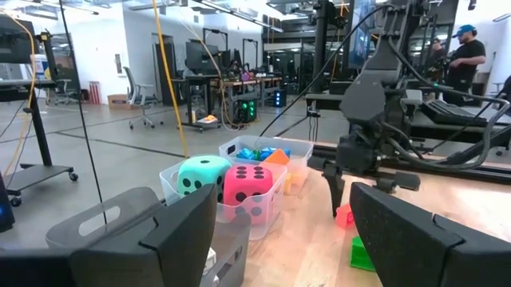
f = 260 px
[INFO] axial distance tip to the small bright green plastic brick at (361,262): 176 mm.
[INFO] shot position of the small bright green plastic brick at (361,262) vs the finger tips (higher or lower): Lower.
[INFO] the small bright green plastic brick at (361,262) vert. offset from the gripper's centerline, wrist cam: Down: 211 mm.
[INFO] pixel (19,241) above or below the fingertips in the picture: Below.
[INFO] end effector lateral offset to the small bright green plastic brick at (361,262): Right: 129 mm.
